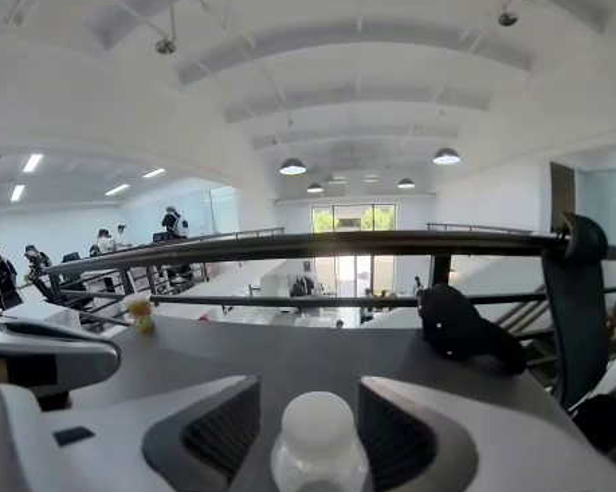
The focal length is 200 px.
How far into the scene is the spot at x=401, y=107, counting from the camera?
1) 679.7 cm 2) 389.0 cm
Answer: 2) 389.0 cm
For this image, determine the depth of the spot at x=134, y=381.
1) 74.7 cm 2) 48.7 cm 3) 31.7 cm
Answer: 3) 31.7 cm
Which is further off, the dark metal railing located at x=321, y=250 or the spot at x=199, y=113?
1) the spot at x=199, y=113 2) the dark metal railing located at x=321, y=250
Answer: 1) the spot at x=199, y=113
Not the pixel distance, the real one: how far is the spot at x=310, y=133 from the dark metal railing located at x=321, y=250?
1) 551.5 cm 2) 119.7 cm 3) 1183.7 cm 4) 257.0 cm
Answer: 1) 551.5 cm
How far from the camera would you say the spot at x=181, y=337 is?
1) 52.8 cm 2) 30.4 cm
Answer: 1) 52.8 cm
Next, the distance between the spot at x=134, y=381 and the spot at x=199, y=113.
1) 243.6 cm 2) 452.7 cm
Answer: 2) 452.7 cm
At what distance from the camera does the spot at x=310, y=133 appear?
1) 1111.8 cm 2) 523.9 cm
Answer: 2) 523.9 cm
